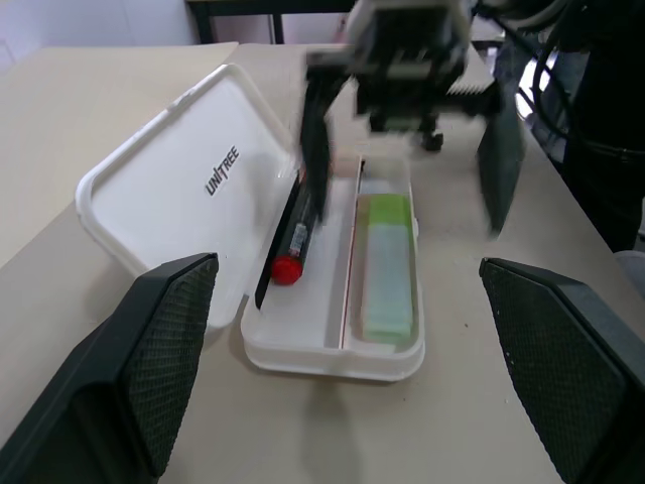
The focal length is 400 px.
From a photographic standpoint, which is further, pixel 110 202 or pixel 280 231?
pixel 280 231

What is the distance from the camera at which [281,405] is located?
0.17m

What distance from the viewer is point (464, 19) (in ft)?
0.61

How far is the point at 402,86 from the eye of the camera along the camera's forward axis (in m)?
0.19

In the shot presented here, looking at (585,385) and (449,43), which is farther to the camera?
(449,43)

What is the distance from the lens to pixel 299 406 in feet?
0.55

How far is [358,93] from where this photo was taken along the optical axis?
0.20 m

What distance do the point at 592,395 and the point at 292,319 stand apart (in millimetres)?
149

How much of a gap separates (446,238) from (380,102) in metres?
0.10

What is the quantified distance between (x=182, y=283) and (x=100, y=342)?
21mm

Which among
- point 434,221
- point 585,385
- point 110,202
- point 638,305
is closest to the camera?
point 585,385

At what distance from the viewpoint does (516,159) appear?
0.606 feet

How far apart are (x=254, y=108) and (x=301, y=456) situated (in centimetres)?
22.1

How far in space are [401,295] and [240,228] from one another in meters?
0.09

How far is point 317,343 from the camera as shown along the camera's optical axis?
186 mm

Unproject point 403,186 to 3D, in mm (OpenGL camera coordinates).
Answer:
(57, 41, -279)

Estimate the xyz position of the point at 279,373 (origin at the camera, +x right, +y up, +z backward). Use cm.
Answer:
(-1.9, -6.0, -18.2)

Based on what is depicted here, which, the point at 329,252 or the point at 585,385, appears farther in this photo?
the point at 329,252

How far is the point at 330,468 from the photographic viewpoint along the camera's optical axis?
0.484 feet

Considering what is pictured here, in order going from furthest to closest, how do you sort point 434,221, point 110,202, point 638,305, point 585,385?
point 434,221 → point 638,305 → point 110,202 → point 585,385

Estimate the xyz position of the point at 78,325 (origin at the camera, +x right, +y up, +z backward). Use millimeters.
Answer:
(-128, -43, -207)

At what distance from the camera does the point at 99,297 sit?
22.2 centimetres

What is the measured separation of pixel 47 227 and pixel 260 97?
176 mm
